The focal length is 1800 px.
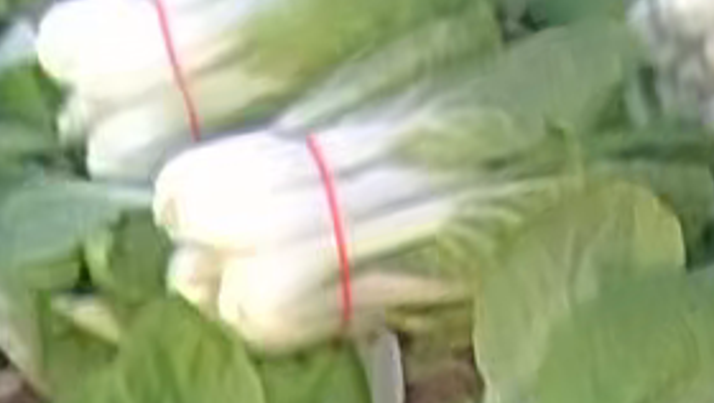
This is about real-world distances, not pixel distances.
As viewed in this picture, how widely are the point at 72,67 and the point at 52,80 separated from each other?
2.2 cm

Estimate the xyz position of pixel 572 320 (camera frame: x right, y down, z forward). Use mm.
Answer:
(104, 57, 866)

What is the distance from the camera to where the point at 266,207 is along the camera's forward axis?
36.66 inches

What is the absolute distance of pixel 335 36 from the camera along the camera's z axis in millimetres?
1020

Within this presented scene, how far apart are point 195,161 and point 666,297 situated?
0.260 meters

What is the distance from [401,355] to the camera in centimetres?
97.2

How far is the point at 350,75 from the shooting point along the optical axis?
3.200 ft

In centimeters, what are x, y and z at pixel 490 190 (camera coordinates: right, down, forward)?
(6.9, -0.6, 93.4)

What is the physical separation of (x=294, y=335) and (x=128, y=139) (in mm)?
167

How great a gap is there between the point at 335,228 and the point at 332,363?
7.6 centimetres

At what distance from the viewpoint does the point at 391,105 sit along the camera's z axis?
0.950 metres

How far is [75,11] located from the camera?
1.070 m

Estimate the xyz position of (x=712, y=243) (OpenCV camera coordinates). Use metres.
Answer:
(0.198, 0.024, 0.994)

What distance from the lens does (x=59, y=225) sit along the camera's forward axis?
0.992m

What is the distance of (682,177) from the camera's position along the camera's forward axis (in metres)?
0.954

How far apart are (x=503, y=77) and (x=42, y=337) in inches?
11.03

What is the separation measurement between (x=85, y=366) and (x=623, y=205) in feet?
0.952

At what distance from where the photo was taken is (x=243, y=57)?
1.017m
